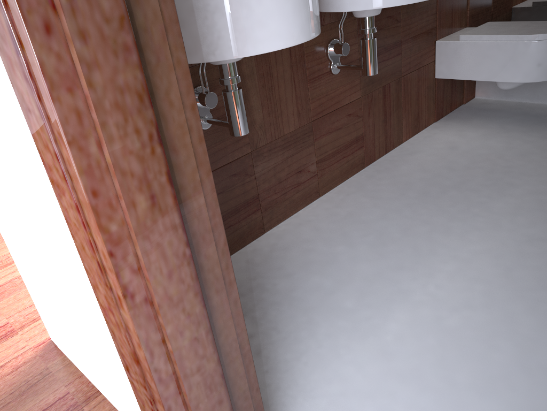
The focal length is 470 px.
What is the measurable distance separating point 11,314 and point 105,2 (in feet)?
4.46

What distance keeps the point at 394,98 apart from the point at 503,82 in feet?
1.87

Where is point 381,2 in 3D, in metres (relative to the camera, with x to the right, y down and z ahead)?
(0.31, -0.58, 1.35)

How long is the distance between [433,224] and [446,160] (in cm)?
54

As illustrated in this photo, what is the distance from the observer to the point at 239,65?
1.45m

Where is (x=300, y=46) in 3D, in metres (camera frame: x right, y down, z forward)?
(0.09, -0.54, 1.62)

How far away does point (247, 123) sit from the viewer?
4.20ft

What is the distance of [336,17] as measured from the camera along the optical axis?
171 cm

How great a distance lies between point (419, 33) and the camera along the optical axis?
2.15 meters

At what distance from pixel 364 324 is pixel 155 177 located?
88 cm

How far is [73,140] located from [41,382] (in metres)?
1.00

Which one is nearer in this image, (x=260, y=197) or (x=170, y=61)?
(x=170, y=61)

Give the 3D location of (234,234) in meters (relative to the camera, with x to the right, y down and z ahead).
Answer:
(-0.13, 0.10, 1.60)

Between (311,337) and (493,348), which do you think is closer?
(493,348)

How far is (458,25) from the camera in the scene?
2.39 m

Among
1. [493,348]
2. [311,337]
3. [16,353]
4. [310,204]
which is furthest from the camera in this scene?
[310,204]

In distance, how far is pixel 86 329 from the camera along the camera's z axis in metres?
0.96

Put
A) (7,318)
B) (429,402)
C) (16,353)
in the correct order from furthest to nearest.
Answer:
(7,318) → (16,353) → (429,402)

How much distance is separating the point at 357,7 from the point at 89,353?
1.16m

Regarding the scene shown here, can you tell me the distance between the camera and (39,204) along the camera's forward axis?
80cm

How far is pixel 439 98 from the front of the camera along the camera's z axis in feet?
7.97

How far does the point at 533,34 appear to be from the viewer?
1.98 metres

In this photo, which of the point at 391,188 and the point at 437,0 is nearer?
the point at 391,188
